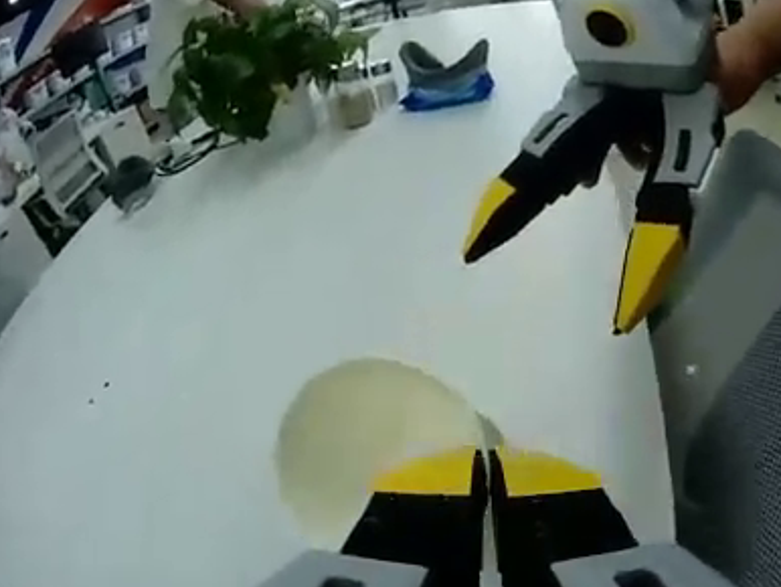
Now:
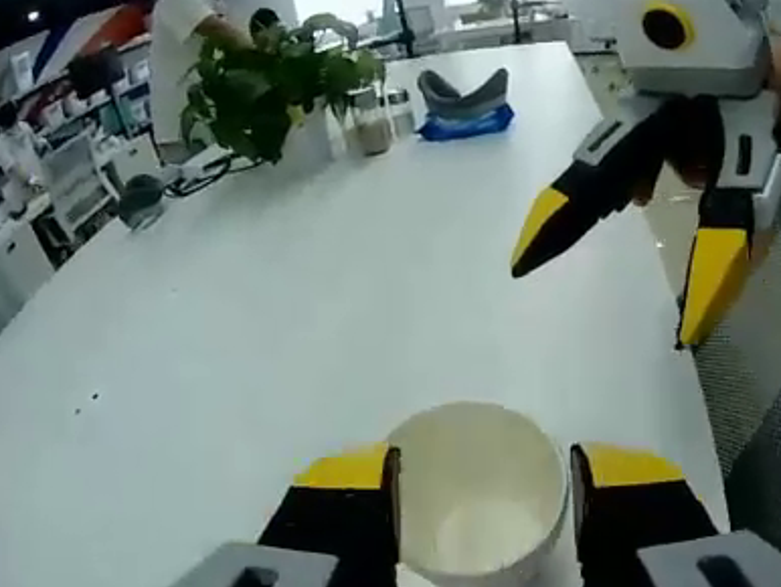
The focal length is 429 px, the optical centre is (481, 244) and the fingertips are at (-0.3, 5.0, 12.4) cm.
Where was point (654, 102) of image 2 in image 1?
[598, 94]
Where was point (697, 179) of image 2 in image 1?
[644, 165]
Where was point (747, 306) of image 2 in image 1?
[703, 285]
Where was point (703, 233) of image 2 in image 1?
[639, 228]
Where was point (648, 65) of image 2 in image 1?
[594, 59]
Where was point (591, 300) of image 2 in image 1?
[555, 277]
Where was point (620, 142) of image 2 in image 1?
[563, 134]
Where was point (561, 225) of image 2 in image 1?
[509, 214]
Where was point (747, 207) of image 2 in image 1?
[683, 202]
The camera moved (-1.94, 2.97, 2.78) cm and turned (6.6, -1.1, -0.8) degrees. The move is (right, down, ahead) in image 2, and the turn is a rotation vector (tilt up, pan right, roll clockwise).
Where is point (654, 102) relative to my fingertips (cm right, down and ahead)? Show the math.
Same point in image 1: (598, 94)
Lens distortion: too large to triangulate
Depth by eye: about 21.9 cm
Right of the camera: about 9.8 cm
Down from the camera: about -8.1 cm
From the fingertips = (right, down, depth) - fingertips = (9.8, -8.1, 21.9) - (-0.3, 5.0, 12.4) = (10.1, -13.1, 9.5) cm
Between the fingers? no
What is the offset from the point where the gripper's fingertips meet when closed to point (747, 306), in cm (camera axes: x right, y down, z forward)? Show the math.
Same point in image 1: (703, 285)
Lens distortion: too large to triangulate
Depth by eye: about 29.0 cm
Right of the camera: about 21.1 cm
Down from the camera: about 4.9 cm
From the fingertips = (right, down, depth) - fingertips = (21.1, 4.9, 29.0) - (-0.3, 5.0, 12.4) = (21.4, -0.1, 16.6) cm
Between the fingers? no
